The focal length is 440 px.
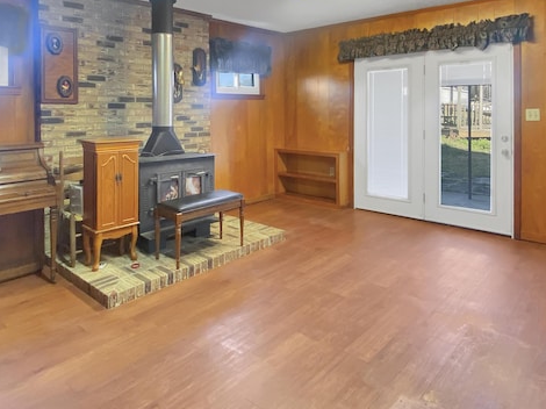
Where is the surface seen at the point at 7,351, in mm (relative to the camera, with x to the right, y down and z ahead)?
(-1447, 797, 2402)

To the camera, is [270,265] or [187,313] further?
[270,265]

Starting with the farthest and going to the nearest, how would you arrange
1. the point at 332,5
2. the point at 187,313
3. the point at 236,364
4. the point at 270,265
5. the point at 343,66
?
1. the point at 343,66
2. the point at 332,5
3. the point at 270,265
4. the point at 187,313
5. the point at 236,364

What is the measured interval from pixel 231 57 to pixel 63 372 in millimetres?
4173

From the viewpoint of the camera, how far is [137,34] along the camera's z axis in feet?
14.1

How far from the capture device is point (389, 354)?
242 cm

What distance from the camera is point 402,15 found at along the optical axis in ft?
16.4

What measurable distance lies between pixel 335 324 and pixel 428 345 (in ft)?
1.75

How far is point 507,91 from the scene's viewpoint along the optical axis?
14.5 ft

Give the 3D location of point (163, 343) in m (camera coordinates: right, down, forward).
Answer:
(-0.62, 0.78, 2.51)

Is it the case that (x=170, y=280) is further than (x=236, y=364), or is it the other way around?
(x=170, y=280)

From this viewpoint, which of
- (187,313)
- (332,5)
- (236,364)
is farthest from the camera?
(332,5)

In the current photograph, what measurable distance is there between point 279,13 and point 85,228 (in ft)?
10.6

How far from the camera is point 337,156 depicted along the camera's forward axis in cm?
579

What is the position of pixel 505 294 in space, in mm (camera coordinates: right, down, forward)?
(1636, 627, 3189)

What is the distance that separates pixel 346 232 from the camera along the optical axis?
4.76m

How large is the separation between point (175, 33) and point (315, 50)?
209 centimetres

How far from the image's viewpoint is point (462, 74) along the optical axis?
184 inches

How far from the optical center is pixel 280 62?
629cm

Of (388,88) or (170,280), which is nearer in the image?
(170,280)

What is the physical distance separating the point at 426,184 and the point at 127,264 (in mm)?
3446

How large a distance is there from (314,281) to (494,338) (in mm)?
1259

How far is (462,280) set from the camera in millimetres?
3436
